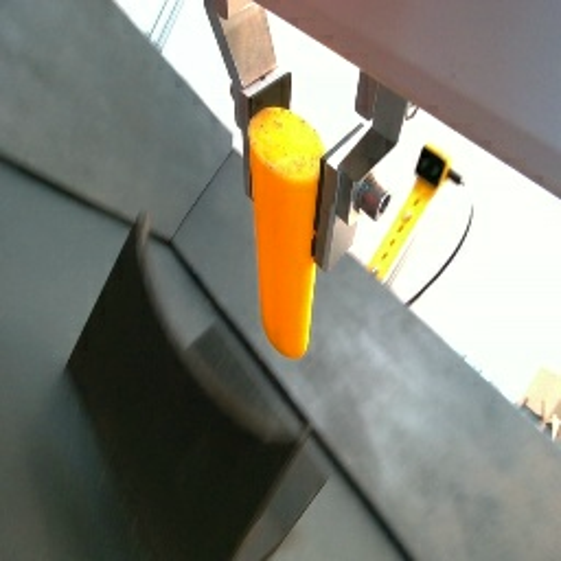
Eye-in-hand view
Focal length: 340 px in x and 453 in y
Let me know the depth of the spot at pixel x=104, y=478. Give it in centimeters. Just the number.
15.3
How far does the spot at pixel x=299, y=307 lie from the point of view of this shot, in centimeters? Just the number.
15.6
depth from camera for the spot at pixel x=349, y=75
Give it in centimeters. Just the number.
65.8
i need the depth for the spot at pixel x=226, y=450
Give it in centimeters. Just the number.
13.3
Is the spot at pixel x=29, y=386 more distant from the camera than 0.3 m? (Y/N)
N.
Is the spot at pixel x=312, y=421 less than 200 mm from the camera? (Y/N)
N.
